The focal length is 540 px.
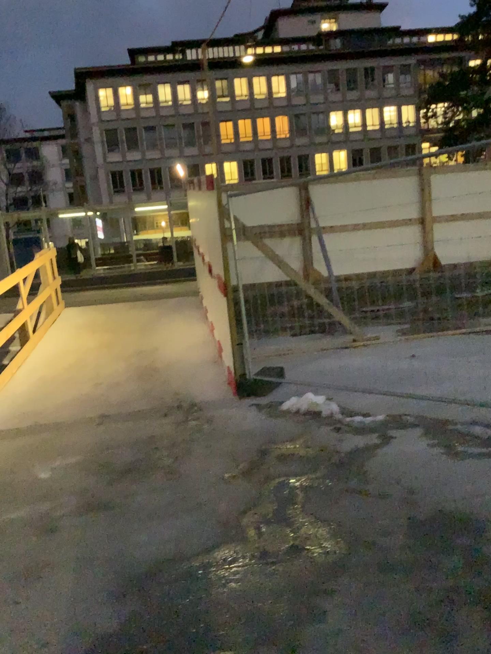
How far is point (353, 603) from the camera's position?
220cm

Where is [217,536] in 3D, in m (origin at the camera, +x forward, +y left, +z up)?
(2.82, 0.14, -1.13)

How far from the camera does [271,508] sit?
120 inches

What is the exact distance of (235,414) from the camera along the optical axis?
4.75 meters

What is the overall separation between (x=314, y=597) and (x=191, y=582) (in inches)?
22.3

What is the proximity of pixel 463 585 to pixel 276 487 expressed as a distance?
129cm

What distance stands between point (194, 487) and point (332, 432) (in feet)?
4.06

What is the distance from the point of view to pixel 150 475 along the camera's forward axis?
3670 millimetres

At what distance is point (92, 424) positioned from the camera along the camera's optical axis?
4852 mm

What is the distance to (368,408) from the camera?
4.50 m

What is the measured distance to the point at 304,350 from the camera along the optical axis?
4.97 m

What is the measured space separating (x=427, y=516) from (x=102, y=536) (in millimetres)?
1717

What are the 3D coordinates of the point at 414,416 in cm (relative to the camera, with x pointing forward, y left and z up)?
(423, -133, -75)

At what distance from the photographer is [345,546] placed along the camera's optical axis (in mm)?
2598

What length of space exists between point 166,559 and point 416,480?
1.51 meters

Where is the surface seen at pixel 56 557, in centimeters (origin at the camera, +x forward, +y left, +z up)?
(276, 96, -121)

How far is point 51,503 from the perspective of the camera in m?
3.38
